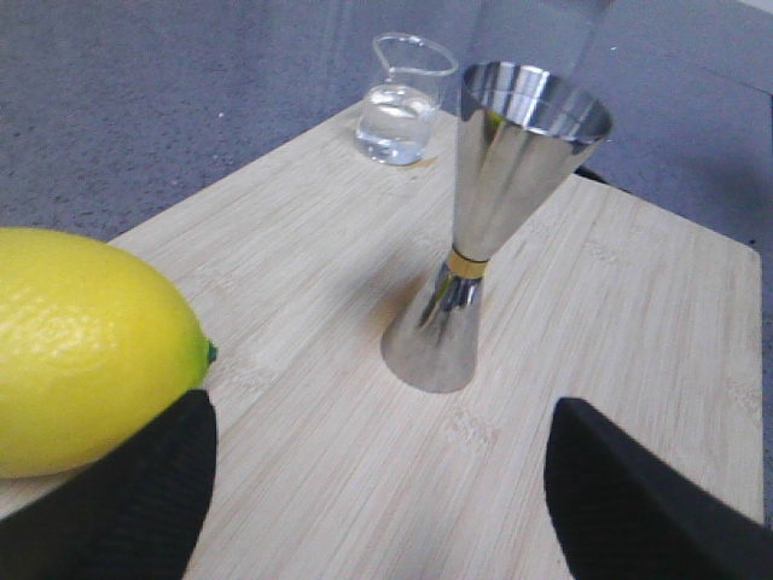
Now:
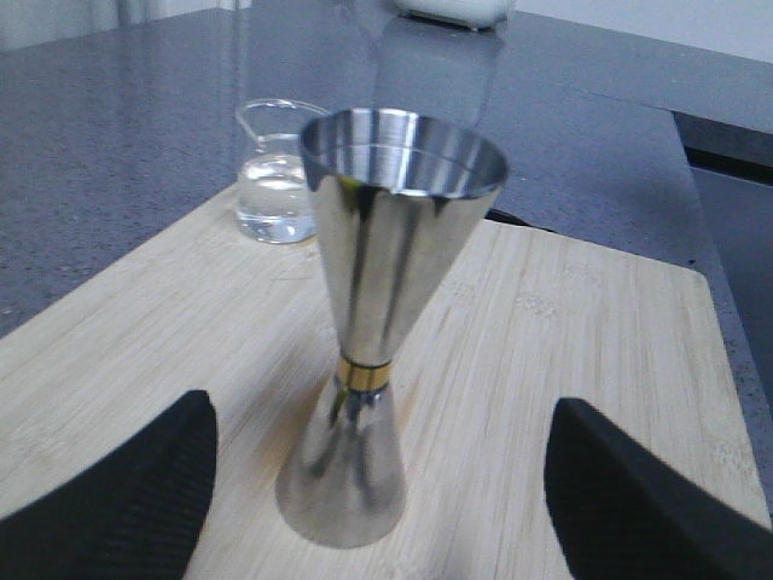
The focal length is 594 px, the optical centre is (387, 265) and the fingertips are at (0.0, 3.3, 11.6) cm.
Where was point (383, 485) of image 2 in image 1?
[464, 353]
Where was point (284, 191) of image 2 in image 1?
[398, 118]
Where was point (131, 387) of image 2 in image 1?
[276, 254]
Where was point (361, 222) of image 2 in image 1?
[495, 147]
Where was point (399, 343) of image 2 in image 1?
[498, 246]
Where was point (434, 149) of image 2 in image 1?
[556, 102]
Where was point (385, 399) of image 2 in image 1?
[478, 289]
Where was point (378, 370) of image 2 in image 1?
[478, 264]
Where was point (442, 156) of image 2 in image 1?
[561, 109]
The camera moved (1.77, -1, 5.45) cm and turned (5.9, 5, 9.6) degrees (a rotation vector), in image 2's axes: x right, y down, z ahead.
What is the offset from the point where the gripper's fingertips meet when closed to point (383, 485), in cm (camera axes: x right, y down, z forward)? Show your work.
In image 1: (464, 353)
Lens distortion: small
Corrected for the turn = (464, 353) rotated by (-5.9, -5, -9.6) degrees = (432, 405)
Shift in y = 405 - 485 = -80 px
Pixels from centre = 405 - 265 = 140 px
Depth = (focal length * move down - pixels from centre * move ahead) / shift = (594 * (-1) - 140 * 5.45) / (-80) = (-594 - 763) / (-80) = -1357 / (-80) = 17.0 cm
Right of the camera = (x - centre x) * depth / focal length = (383 - 387) * 17.0 / 594 = -0.1 cm
Down from the camera = (y - centre y) * depth / focal length = (485 - 265) * 17.0 / 594 = 6.3 cm
Offset = (right, down, depth) - fingertips = (-0.1, 6.3, 17.0) - (0.0, 3.3, 11.6) = (-0.1, 3.0, 5.4) cm
If I closed now, would that point be between the fingertips? no
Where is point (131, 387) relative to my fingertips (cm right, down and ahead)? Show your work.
In image 1: (276, 254)
Lens distortion: small
Corrected for the turn = (276, 254) rotated by (-5.9, -5, -9.6) degrees = (226, 339)
Shift in x = 226 - 131 = 95 px
Pixels from centre = 226 - 387 = -161 px
Depth = (focal length * move right - pixels from centre * move ahead) / shift = (594 * 1.77 - (-161) * 5.45) / 95 = (1051.38 - (-877.45)) / 95 = 1928.83 / 95 = 20.3 cm
Right of the camera = (x - centre x) * depth / focal length = (131 - 387) * 20.3 / 594 = -8.7 cm
Down from the camera = (y - centre y) * depth / focal length = (387 - 265) * 20.3 / 594 = 4.2 cm
Offset = (right, down, depth) - fingertips = (-8.7, 4.2, 20.3) - (0.0, 3.3, 11.6) = (-8.7, 0.9, 8.7) cm
If I closed now, would that point be between the fingertips? no
